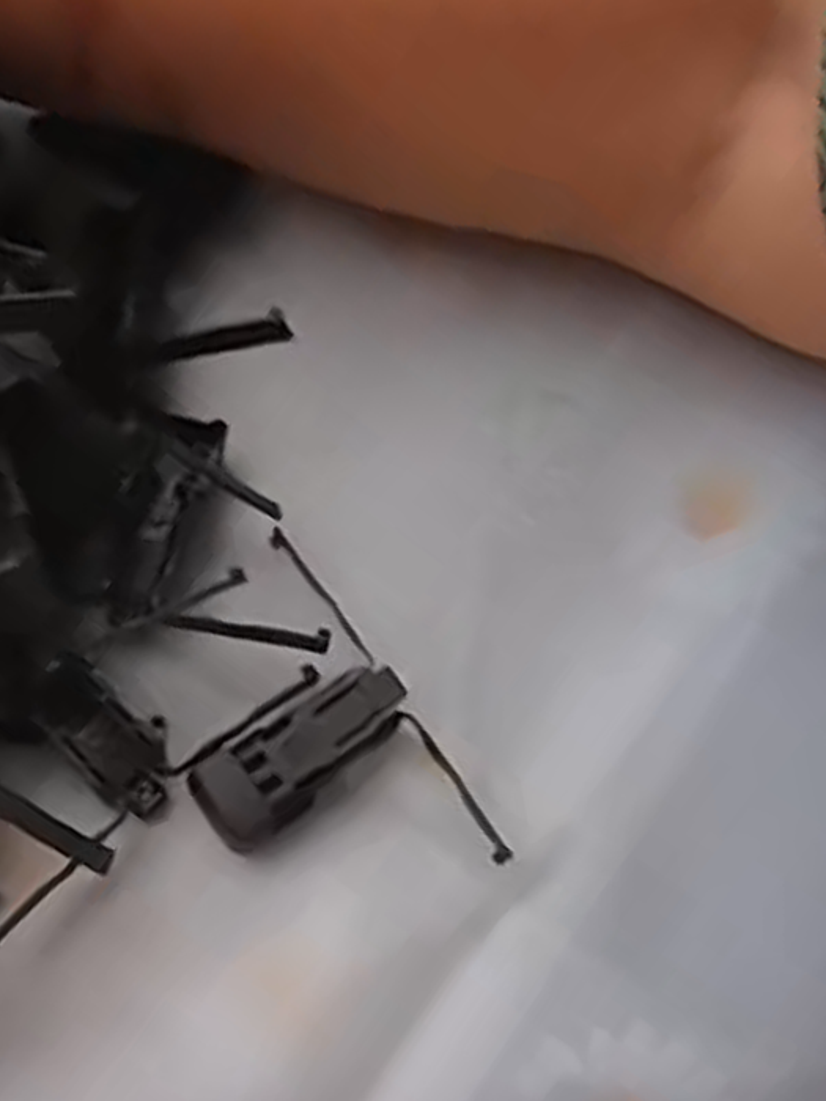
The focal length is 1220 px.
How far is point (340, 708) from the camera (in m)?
0.25
